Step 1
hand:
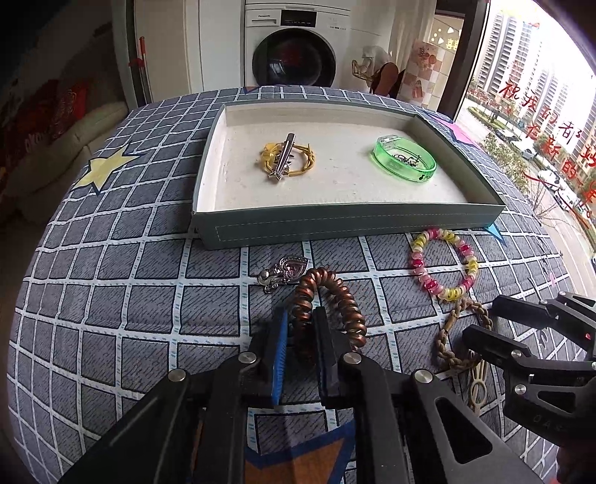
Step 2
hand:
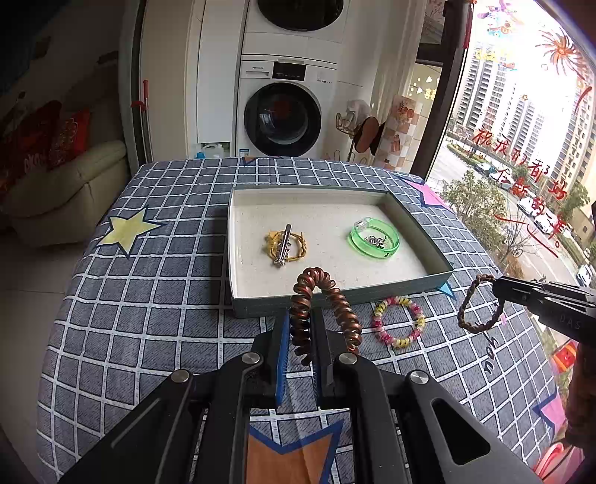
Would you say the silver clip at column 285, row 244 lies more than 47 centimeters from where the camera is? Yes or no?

no

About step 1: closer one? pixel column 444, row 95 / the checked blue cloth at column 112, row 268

checked blue cloth at column 112, row 268

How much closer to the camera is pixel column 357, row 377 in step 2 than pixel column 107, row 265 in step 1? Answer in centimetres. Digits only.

7.1

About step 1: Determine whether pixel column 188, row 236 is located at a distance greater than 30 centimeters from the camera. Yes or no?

no

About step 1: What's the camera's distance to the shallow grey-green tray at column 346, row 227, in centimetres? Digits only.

15.6

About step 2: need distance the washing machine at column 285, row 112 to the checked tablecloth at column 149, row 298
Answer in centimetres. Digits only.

129.5

